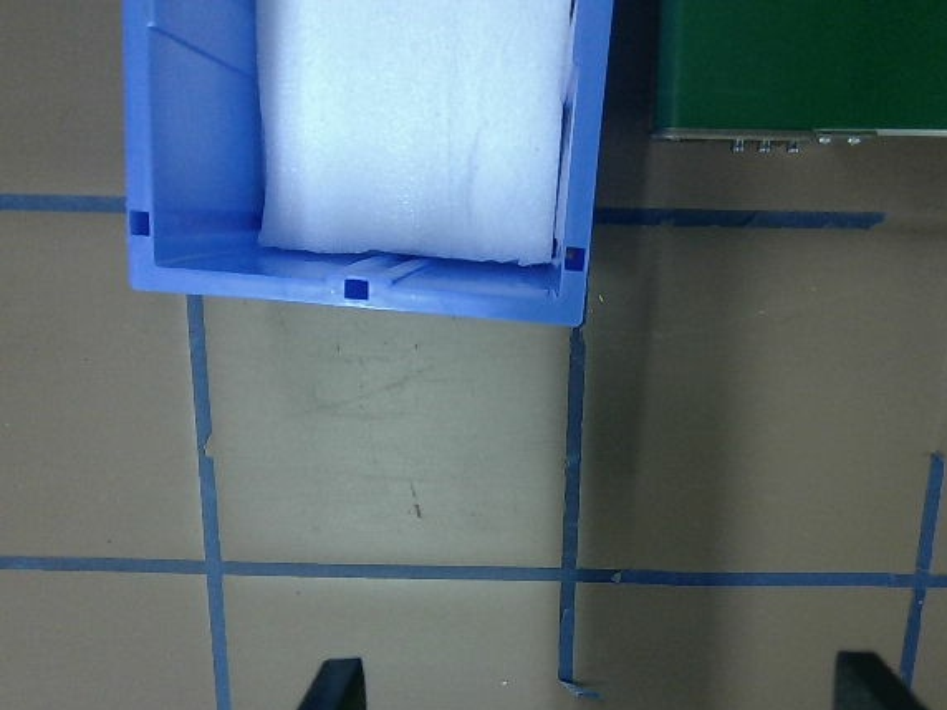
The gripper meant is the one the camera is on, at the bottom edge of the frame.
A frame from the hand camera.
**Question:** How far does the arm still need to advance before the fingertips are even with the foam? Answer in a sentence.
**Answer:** In the gripper's forward direction, the gap from the tips to the foam measures 28.2 centimeters.

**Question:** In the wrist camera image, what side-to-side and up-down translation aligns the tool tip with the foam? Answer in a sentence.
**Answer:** The horizontal and vertical correction to target the foam is 8.0 centimeters to the left and 18.5 centimeters up.

